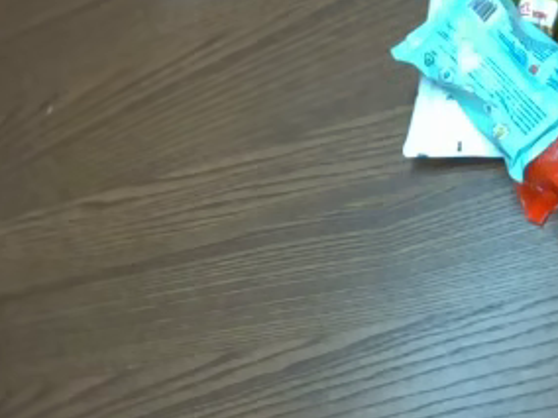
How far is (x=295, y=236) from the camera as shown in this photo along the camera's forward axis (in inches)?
19.65

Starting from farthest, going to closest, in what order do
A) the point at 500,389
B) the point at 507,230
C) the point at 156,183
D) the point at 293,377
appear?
the point at 156,183, the point at 293,377, the point at 507,230, the point at 500,389

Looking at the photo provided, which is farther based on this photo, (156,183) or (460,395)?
(156,183)

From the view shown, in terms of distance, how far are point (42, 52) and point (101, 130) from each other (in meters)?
0.13

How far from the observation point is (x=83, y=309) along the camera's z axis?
1.853 ft

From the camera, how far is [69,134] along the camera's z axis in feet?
2.06

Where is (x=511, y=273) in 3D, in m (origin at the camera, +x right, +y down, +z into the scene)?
(0.159, 0.044, 0.424)

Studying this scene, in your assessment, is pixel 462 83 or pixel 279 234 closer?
pixel 462 83

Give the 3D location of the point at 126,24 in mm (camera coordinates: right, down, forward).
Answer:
(-146, -178, 636)

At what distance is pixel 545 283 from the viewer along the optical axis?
41.3 centimetres

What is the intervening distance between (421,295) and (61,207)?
0.35 m

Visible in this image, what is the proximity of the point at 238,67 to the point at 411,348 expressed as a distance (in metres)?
0.28

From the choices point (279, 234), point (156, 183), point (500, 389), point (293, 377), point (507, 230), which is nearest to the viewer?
point (500, 389)

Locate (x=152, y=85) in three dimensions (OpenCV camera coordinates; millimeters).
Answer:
(-115, -113, 602)

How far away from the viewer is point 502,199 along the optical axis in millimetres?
441

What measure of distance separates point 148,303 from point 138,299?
1.1 cm

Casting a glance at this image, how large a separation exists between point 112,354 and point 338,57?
31.1cm

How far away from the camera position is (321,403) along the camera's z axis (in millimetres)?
454

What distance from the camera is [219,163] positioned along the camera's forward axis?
547mm

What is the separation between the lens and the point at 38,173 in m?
0.63

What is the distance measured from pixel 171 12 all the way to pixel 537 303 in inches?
16.52

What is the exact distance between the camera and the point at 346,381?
45.0 cm

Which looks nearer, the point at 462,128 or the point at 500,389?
the point at 500,389
